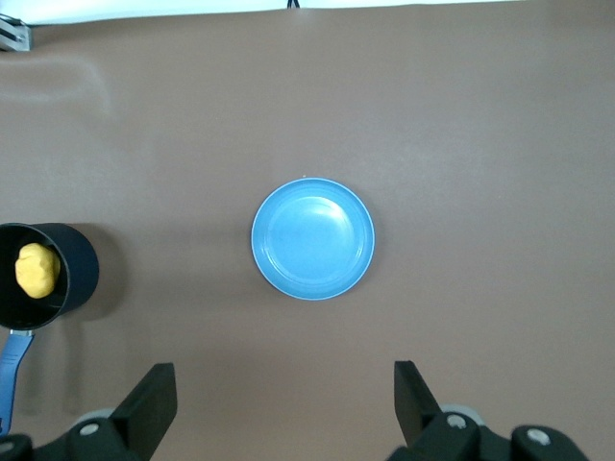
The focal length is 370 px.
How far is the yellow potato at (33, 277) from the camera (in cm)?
60.2
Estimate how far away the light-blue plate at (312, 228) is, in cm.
60.0
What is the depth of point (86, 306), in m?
0.662
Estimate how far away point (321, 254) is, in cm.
61.0
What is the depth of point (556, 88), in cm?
57.0
